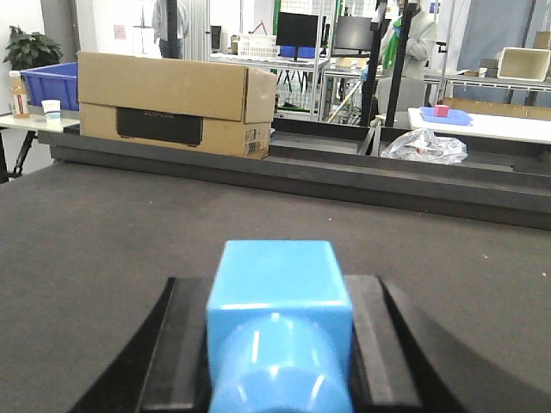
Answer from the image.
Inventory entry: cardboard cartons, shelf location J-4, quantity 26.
closer one? the belt seen at (104, 224) / the blue tray seen at (443, 114)
=> The belt.
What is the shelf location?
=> The shelf location is J-4.
Is the spot at (162, 229) nearer the camera than the light blue block seen at (277, 275), or is it the reverse?
=> The light blue block seen at (277, 275).
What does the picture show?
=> A gripper holds a shiny light blue object above a dark surface, with cardboard boxes, tables and monitors in the background.
how far the light blue block seen at (277, 275) from the blue tray seen at (443, 114)
[cm]
=> 222.6 centimetres.
What distance is the spot at (62, 348) from the camera at? [cm]
=> 52.1 centimetres.
